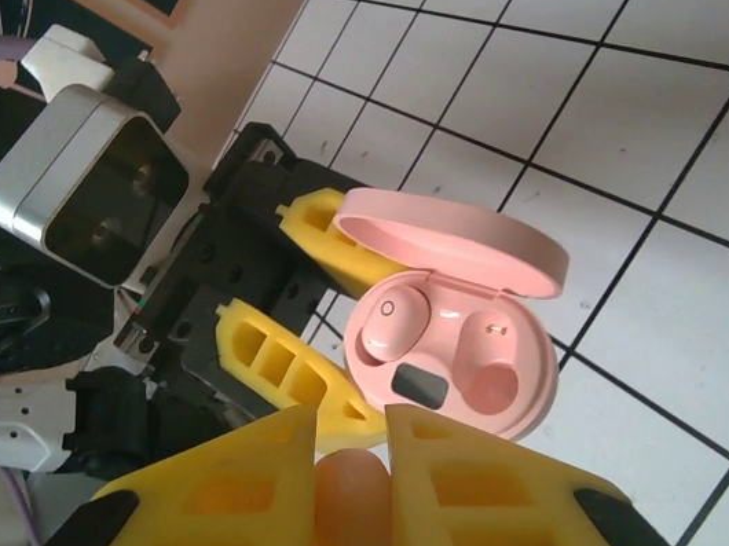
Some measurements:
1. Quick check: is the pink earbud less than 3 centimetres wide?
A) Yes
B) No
A)
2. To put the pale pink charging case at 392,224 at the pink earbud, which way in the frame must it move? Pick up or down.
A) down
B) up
A)
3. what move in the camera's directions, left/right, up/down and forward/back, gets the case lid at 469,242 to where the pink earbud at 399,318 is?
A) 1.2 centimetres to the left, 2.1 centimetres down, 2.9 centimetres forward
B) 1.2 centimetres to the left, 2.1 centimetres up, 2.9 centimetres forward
A)
